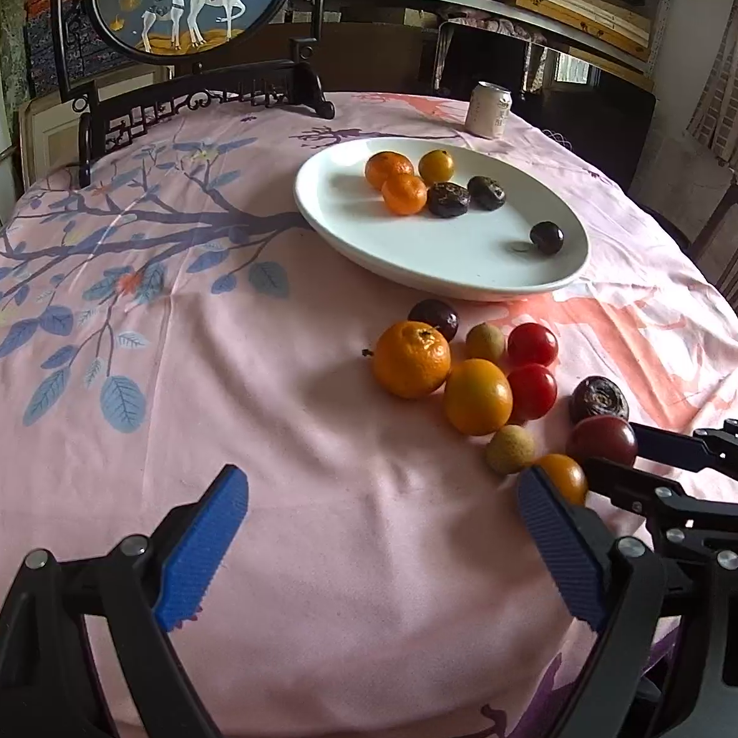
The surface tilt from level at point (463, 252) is 0°.
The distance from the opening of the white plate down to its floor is 3 centimeters.
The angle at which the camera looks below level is 53°.
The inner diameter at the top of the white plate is 25 centimeters.
